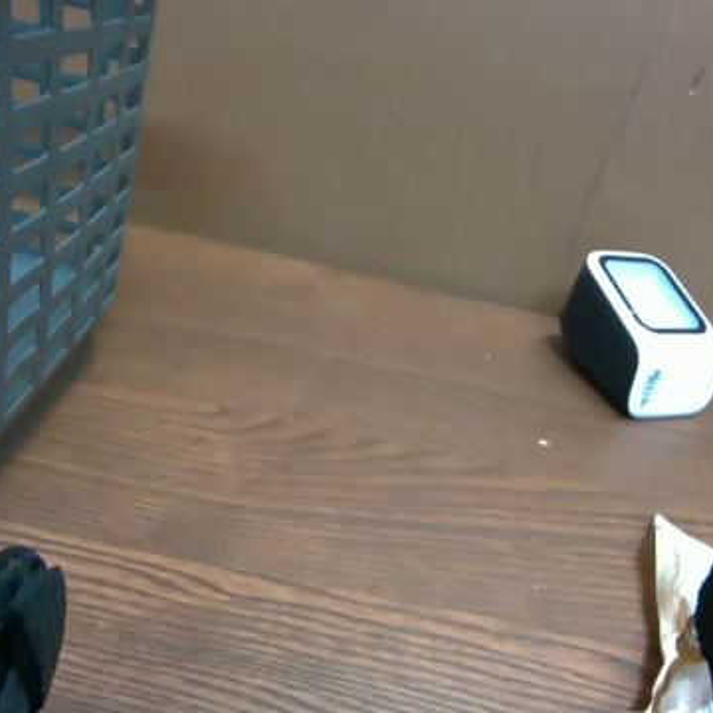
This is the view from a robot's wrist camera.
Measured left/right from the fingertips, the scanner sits 21.1 cm right.
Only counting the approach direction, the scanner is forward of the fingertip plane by 36.3 cm.
